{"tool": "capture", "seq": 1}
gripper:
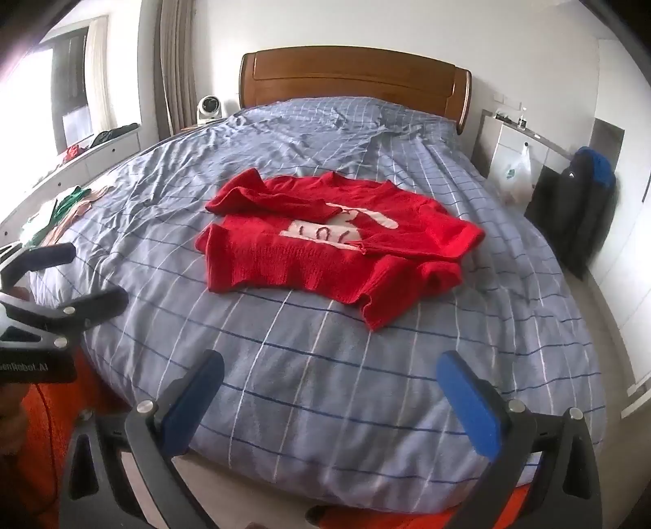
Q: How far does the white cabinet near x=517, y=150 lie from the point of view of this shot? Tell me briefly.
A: 1089 mm from the camera.
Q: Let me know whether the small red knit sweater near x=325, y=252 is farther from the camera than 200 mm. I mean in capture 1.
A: yes
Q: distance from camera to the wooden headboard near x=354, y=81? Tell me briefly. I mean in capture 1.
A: Looks like 1354 mm.
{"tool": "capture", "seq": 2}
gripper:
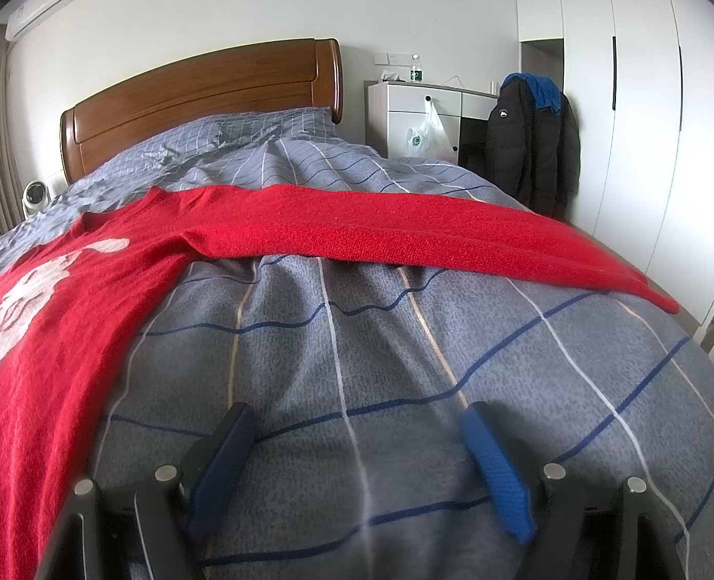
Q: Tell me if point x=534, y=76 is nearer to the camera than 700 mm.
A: no
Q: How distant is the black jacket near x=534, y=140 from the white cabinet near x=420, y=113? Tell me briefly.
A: They're about 604 mm apart.
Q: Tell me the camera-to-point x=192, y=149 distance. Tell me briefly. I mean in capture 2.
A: Close to 1069 mm.
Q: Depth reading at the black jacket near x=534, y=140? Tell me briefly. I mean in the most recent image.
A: That's 1322 mm.
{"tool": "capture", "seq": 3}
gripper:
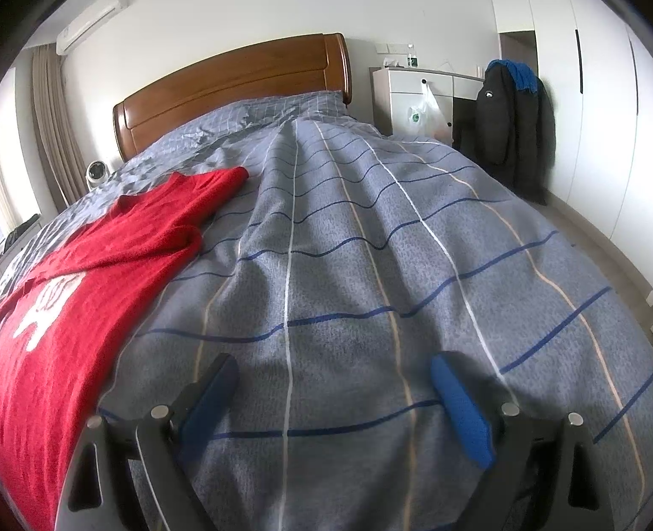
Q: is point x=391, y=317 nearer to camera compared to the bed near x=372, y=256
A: yes
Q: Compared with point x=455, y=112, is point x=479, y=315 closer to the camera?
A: yes
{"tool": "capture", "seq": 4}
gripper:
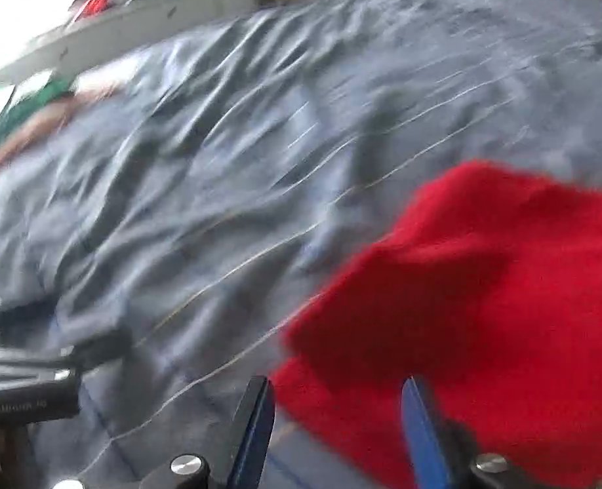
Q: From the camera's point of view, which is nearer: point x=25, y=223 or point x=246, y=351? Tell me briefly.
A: Point x=246, y=351 is nearer.
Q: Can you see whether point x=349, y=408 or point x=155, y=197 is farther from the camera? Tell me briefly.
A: I think point x=155, y=197.
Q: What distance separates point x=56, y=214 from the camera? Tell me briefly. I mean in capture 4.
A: About 344 mm.
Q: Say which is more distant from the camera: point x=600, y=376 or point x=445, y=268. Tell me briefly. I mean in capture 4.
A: That's point x=445, y=268.
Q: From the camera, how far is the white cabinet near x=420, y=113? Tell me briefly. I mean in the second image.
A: The depth is 1360 mm.
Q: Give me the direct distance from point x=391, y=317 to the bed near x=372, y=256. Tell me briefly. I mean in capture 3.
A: ~40 mm
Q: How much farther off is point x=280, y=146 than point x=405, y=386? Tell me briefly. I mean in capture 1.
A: It's 525 mm deeper.
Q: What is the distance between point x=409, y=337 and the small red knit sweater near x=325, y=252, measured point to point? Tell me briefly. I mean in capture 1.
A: It's about 131 mm.
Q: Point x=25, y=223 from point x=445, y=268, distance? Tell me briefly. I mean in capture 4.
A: roughly 387 mm
